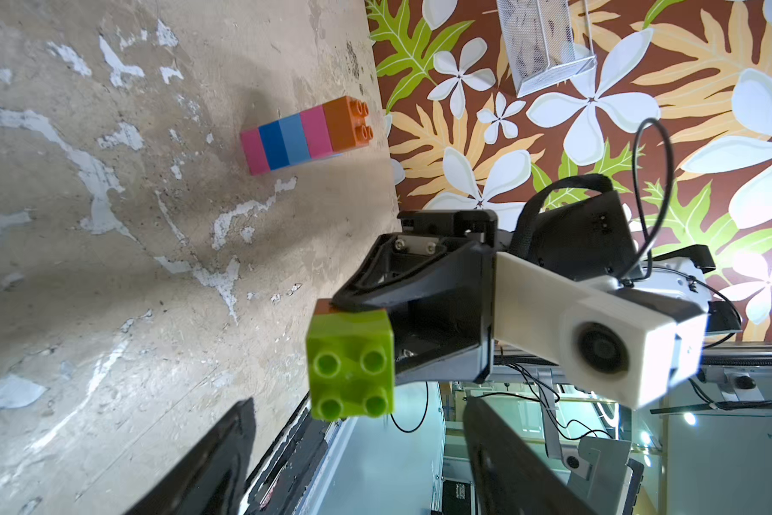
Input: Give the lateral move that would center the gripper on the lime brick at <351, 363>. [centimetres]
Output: left 0.5
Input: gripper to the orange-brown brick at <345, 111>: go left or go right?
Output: left
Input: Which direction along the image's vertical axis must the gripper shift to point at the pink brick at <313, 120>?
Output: up
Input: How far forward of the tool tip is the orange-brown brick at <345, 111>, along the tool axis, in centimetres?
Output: 15.7
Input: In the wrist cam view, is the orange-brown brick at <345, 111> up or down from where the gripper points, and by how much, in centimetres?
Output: up 7.9
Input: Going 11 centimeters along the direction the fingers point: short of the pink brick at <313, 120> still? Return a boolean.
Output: True
